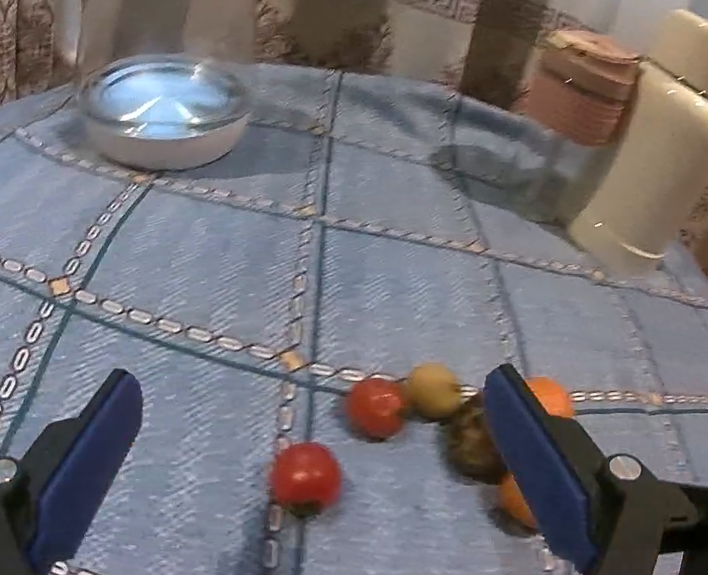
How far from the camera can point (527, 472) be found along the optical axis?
90 millimetres

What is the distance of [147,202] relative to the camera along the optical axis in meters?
0.287

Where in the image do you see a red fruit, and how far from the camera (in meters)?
[306, 472], 0.167 meters

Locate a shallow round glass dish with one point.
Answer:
(164,114)

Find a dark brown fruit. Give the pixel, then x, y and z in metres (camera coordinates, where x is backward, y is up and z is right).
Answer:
[469, 443], at (-0.205, -0.073, 0.054)

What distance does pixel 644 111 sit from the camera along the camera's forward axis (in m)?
0.326

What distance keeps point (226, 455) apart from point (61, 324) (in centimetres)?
10.3

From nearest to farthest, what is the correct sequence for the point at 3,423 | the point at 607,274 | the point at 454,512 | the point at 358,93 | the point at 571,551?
the point at 571,551 → the point at 3,423 → the point at 454,512 → the point at 607,274 → the point at 358,93

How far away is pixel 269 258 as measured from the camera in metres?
0.276

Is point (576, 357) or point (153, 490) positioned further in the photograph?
point (576, 357)

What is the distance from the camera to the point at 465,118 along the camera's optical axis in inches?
18.27

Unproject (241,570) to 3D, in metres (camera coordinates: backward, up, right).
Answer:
(-0.152, -0.109, -0.040)

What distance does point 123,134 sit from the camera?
11.76 inches

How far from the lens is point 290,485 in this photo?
165mm

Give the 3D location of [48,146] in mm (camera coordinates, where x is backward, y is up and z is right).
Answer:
(-292, 105, -234)

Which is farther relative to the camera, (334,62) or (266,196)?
(334,62)

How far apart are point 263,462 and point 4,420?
0.114m

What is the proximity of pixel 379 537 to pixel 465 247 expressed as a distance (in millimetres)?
224

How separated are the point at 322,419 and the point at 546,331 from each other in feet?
0.549

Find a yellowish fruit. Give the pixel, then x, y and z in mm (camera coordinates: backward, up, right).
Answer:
[434, 388], at (-220, -49, 39)

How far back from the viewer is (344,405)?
223 millimetres
